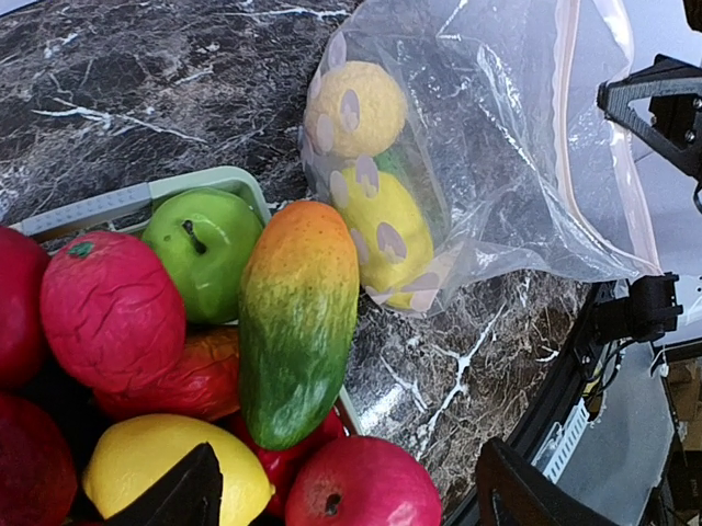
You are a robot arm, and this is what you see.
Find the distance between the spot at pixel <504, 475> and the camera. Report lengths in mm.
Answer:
I'd say 74 millimeters.
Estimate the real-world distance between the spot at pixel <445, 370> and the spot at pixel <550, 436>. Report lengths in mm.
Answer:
Approximately 200 millimeters.
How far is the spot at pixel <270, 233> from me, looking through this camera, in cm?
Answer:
Estimated at 16.7 centimeters.
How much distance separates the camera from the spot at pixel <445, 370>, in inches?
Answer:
Estimated at 13.7 inches.
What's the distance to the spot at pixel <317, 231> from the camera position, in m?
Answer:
Roughly 0.165 meters.
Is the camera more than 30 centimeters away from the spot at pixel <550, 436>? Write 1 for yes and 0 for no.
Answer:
1
